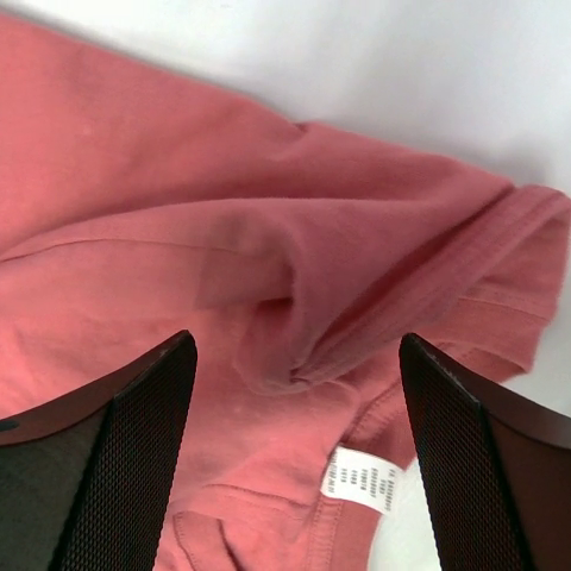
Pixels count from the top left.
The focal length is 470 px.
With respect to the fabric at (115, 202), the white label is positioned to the right in the frame.
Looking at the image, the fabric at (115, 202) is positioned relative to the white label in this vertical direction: up.
